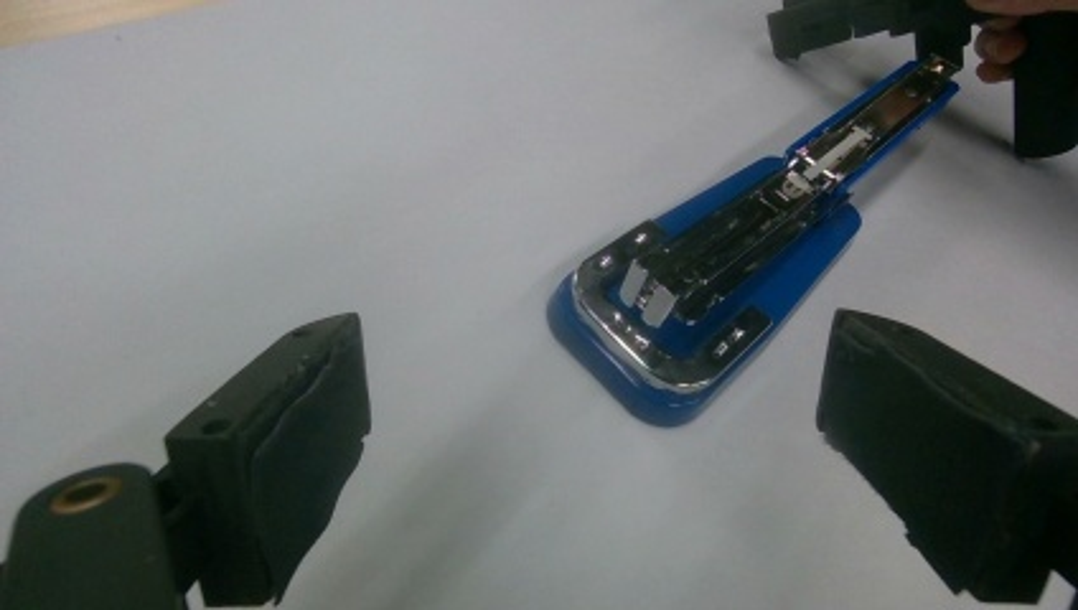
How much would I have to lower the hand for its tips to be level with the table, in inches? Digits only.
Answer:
2.0
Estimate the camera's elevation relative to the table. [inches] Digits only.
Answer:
5.7
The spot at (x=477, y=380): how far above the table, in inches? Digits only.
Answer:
0.0
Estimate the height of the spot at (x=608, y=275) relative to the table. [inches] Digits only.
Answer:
0.7
